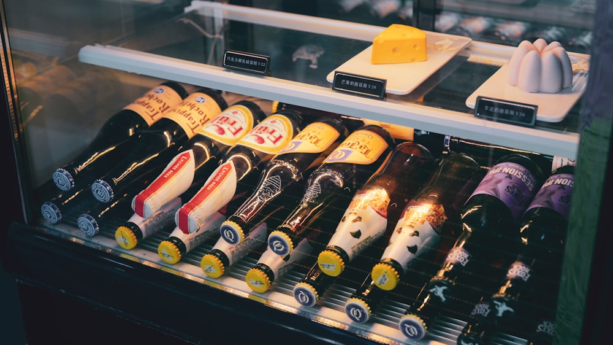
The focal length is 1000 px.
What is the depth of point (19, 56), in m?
1.230
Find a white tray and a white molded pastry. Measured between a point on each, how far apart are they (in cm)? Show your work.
White tray: pixel (407, 70), depth ≈ 108.3 cm
White molded pastry: pixel (540, 67), depth ≈ 101.4 cm
Offset in the image plane ≈ 12.8 cm
Depth offset = 108.3 − 101.4 = 6.9 cm
Total distance = √(offset in the image plane² + depth offset²) = √(12.8² + 6.9²) = 14.5 cm
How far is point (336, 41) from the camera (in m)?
1.207
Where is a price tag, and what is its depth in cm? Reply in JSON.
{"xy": [506, 111], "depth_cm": 98.8}
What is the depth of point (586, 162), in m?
0.890
